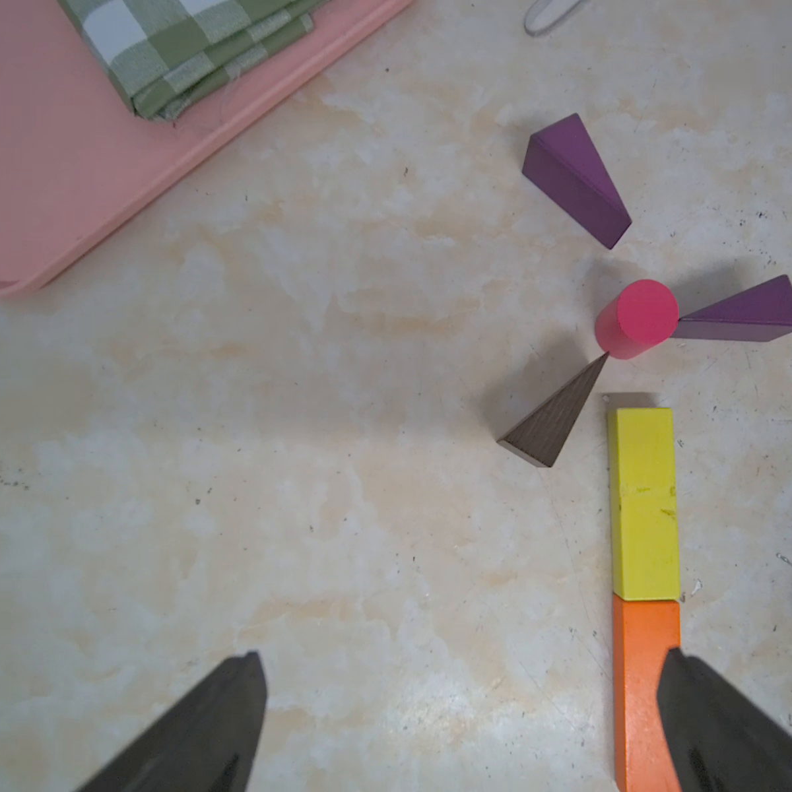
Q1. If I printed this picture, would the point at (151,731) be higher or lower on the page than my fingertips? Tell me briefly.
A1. In the picture, the point at (151,731) appears lower than the fingertips.

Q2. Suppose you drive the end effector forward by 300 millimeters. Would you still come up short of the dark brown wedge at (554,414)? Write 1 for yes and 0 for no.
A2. 0

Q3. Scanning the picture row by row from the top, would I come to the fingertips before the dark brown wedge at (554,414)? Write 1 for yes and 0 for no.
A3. 0.

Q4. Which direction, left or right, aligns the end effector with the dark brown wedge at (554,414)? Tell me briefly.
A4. Relative to the gripper, the dark brown wedge at (554,414) is on the right.

